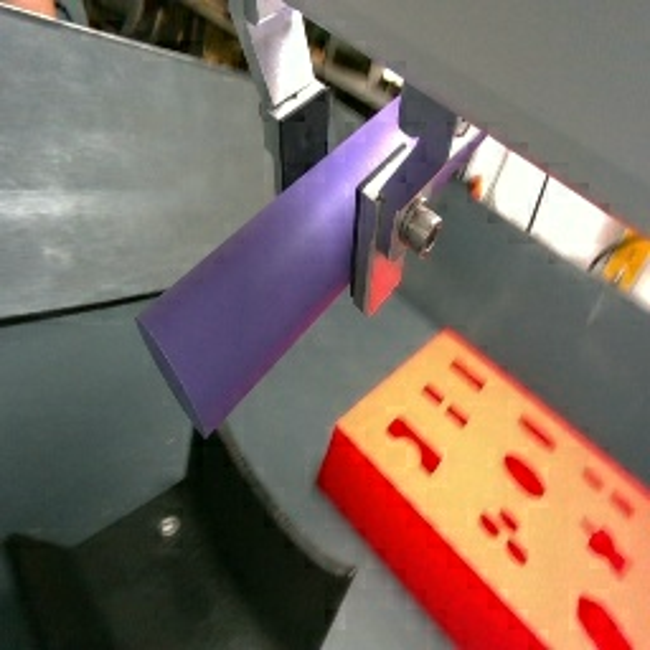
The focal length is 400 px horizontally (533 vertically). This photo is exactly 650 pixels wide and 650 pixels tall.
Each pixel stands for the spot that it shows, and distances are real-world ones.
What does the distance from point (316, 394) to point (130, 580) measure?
0.682 feet

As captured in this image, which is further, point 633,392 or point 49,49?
point 633,392

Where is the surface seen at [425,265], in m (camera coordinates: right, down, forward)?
(0.161, -0.067, 0.594)

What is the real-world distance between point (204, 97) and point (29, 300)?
273 mm

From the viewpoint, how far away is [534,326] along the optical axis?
0.512 m

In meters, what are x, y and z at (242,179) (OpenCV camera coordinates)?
(-0.096, -0.139, 0.503)

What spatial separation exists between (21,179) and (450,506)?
1.280 feet

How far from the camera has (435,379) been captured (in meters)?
0.379

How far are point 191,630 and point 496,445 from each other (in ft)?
0.856

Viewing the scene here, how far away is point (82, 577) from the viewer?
20.5 centimetres

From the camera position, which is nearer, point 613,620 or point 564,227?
point 613,620

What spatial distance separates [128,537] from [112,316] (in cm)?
18.2

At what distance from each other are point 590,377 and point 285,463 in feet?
1.295

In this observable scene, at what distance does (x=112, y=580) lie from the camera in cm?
21.0

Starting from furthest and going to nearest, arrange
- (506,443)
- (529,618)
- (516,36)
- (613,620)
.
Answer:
(506,443) → (613,620) → (529,618) → (516,36)

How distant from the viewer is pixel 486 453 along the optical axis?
327 millimetres

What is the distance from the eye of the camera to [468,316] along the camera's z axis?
0.559 m

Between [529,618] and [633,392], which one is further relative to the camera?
[633,392]

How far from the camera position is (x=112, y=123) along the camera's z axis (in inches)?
15.46

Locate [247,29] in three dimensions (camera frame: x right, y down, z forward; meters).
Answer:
(-0.021, -0.065, 0.115)

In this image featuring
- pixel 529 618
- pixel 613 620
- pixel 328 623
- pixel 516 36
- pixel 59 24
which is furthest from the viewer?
pixel 59 24

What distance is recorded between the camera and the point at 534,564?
26.1cm

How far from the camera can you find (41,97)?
0.350m
